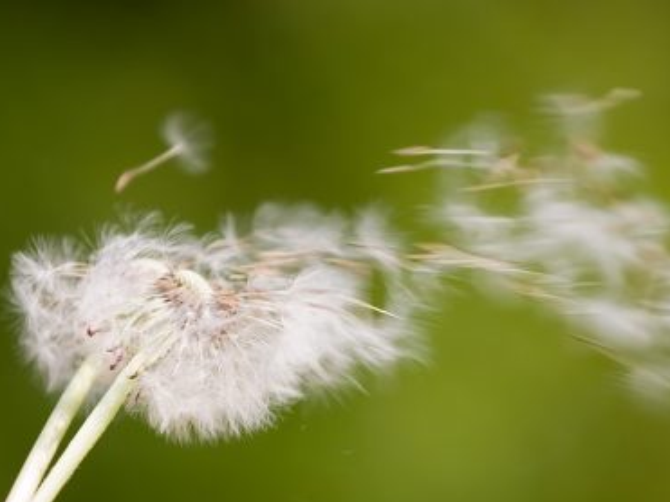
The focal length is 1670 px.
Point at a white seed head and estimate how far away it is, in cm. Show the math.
Pixel: (212, 316)
Edges: (20, 313), (407, 327)
Apparent size = sqrt((407 - 20)^2 + (327 - 313)^2) = 387 px
Real size: about 4.1 cm
Depth = focal length * real size / apparent size = 1670 * 4.1 / 387 = 17.7 cm
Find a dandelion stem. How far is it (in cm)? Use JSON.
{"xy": [37, 464], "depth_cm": 17.0}
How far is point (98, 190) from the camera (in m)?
0.234
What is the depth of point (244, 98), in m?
0.234
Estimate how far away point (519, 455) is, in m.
0.233
